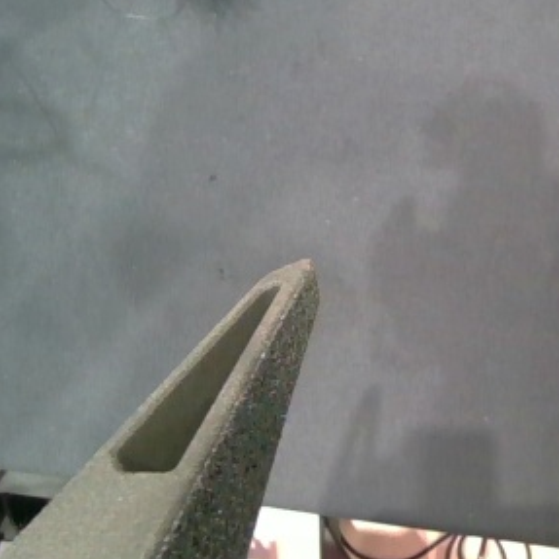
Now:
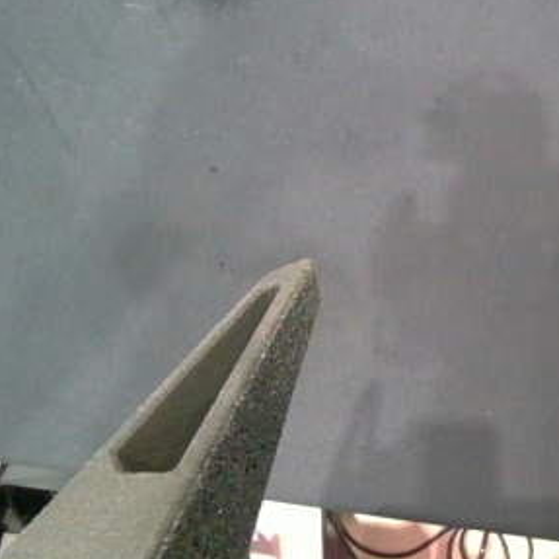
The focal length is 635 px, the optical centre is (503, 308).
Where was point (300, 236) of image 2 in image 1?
[299, 244]
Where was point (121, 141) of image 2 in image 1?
[122, 149]
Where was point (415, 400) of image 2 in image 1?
[413, 406]
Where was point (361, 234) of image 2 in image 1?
[359, 242]
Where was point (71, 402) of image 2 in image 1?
[70, 409]
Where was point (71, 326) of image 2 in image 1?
[70, 333]
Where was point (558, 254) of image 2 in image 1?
[554, 261]
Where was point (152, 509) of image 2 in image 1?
on the gripper
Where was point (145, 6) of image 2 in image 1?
[145, 17]
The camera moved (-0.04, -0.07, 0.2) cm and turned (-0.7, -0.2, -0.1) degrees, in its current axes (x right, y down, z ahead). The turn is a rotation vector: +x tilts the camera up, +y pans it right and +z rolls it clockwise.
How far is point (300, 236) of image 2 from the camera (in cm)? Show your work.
Same point in image 1: (299, 244)
Lens distortion: small
Without the rotation = (299, 244) rotated by (0.7, 0.2, 0.1) degrees = (301, 236)
Shift in x = 301 - 300 = 1 px, too small to triangulate
Estimated depth ≈ 29.5 cm
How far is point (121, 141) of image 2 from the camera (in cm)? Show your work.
Same point in image 1: (122, 149)
Lens distortion: small
Without the rotation = (122, 149) rotated by (0.7, 0.2, 0.1) degrees = (124, 140)
Shift in x = 124 - 121 = 3 px, too small to triangulate
Estimated depth ≈ 29.0 cm
